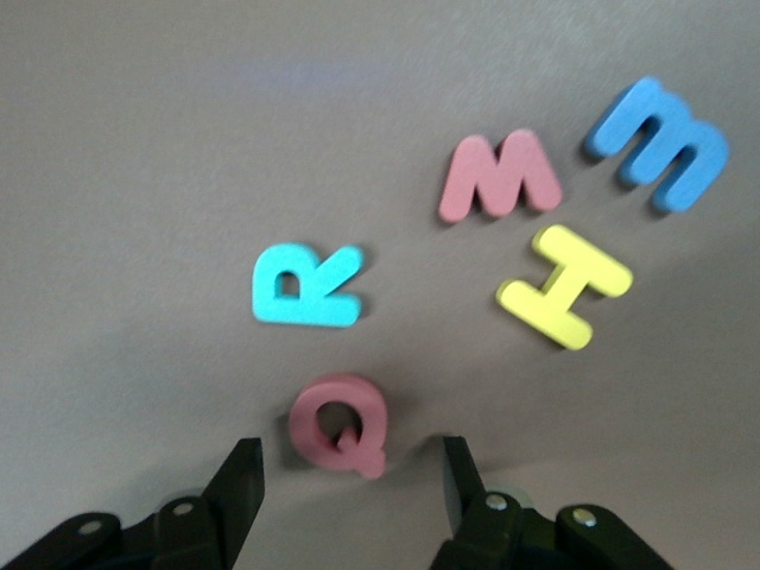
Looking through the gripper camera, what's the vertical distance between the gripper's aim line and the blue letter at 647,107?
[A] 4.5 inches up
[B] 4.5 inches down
[A]
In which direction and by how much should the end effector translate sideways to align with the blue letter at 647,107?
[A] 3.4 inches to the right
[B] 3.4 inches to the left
[A]
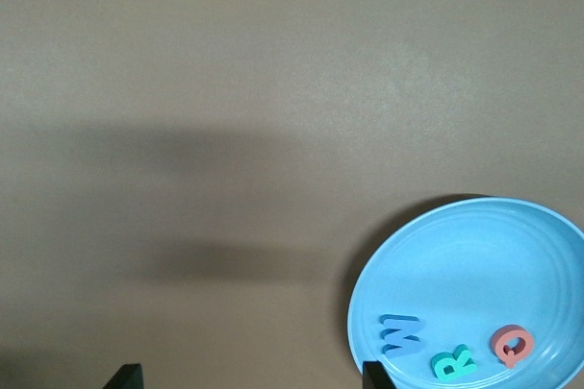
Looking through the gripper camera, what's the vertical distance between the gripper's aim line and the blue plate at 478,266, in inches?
0.6 inches up
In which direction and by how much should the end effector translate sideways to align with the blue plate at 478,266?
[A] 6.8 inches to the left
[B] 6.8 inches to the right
[B]
